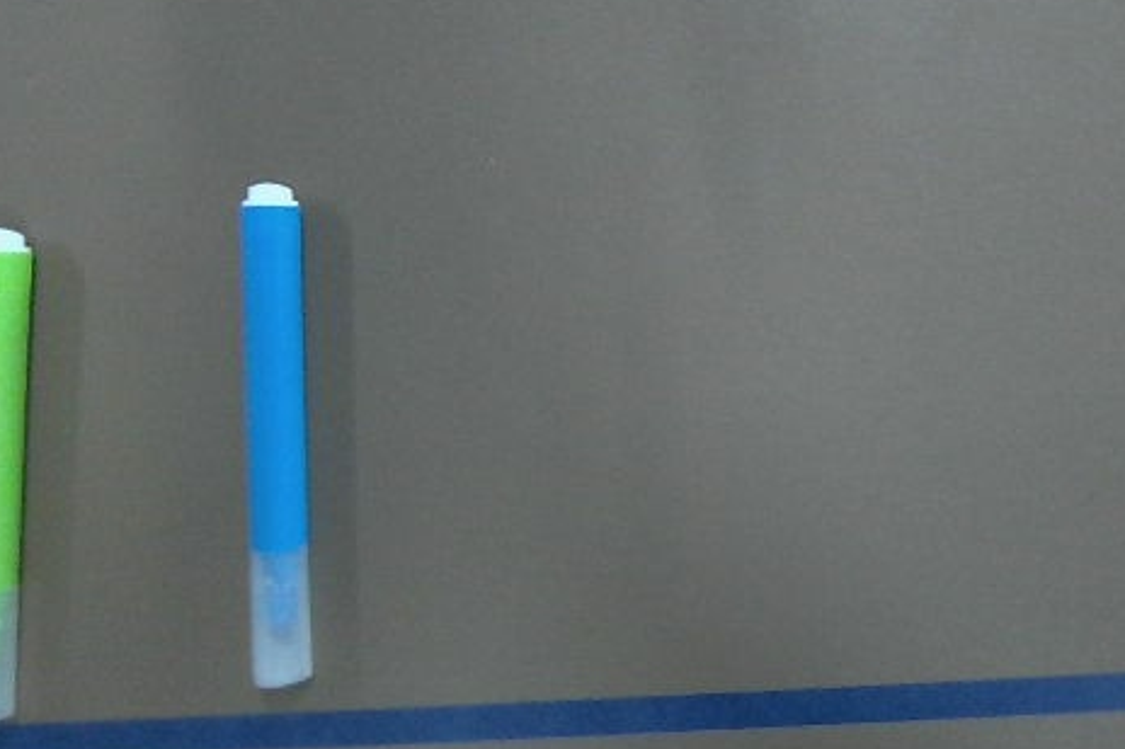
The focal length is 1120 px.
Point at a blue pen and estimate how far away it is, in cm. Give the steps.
Position in the image: (275, 216)
Opposite edges: (270, 182), (282, 684)
Span in the image = √((282 − 270)² + (684 − 182)²) = 502 px
Actual span ≈ 13.6 cm
Distance = focal length × actual span ÷ span in the image = 1120 × 13.6 ÷ 502 = 30.3 cm
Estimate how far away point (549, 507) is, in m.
0.309
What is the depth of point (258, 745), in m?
0.309
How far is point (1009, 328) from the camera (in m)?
0.307
